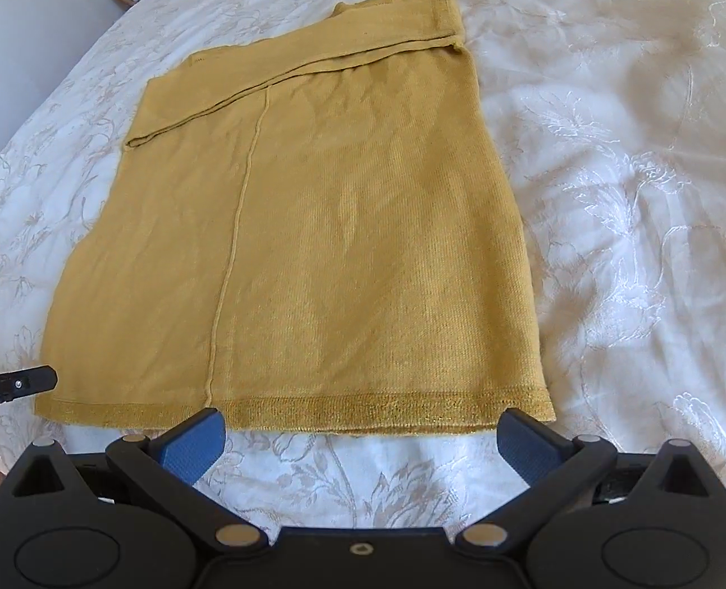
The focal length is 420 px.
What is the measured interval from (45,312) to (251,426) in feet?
0.957

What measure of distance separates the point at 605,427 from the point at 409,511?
0.334 feet

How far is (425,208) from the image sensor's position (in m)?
0.248

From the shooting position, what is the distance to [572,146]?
0.793 ft

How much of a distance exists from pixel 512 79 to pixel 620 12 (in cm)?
19.3

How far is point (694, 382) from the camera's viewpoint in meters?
0.155

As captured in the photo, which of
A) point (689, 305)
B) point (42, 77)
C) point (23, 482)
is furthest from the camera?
point (42, 77)

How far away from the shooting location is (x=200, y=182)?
1.118 ft

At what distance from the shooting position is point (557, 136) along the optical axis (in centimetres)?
24.9

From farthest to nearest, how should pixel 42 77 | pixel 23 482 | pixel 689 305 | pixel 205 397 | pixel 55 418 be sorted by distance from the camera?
pixel 42 77 > pixel 55 418 > pixel 205 397 > pixel 689 305 > pixel 23 482

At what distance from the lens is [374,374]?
0.686 feet

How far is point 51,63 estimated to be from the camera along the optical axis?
118.1 cm

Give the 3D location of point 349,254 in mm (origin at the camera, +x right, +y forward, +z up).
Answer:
(-8, 252, 24)

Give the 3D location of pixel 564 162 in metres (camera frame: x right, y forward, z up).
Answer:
(0.128, 0.236, 0.085)

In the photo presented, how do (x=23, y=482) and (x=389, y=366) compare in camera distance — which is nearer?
(x=23, y=482)

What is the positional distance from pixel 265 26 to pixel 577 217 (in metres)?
0.500

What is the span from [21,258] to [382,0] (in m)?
0.556

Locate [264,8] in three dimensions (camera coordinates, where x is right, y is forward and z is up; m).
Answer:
(-0.153, 0.531, 0.451)

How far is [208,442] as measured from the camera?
4.46 inches

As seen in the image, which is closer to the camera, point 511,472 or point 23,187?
point 511,472

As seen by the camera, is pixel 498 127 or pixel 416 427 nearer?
pixel 416 427

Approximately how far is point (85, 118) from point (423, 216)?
2.126ft

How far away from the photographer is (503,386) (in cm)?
18.8
